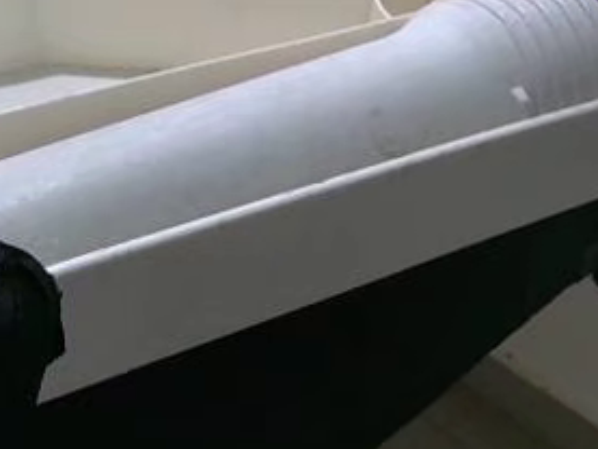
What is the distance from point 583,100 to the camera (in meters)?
0.20

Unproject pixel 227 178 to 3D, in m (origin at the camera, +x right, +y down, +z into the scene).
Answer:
(-0.014, -0.009, 0.164)

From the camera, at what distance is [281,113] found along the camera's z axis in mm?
172

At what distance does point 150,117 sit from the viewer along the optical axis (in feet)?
0.56

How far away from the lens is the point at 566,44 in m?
0.20

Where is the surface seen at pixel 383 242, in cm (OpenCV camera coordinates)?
(1.7, 0.4, 17.8)

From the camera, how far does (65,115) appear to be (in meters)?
0.19

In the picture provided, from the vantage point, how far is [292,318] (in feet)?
0.62

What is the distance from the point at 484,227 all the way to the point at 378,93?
0.118 feet

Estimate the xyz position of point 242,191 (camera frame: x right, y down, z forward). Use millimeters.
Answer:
(-11, -6, 163)

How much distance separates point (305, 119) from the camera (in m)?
0.17

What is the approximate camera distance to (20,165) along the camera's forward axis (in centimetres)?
16.6

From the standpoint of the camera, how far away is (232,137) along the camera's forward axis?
167 mm
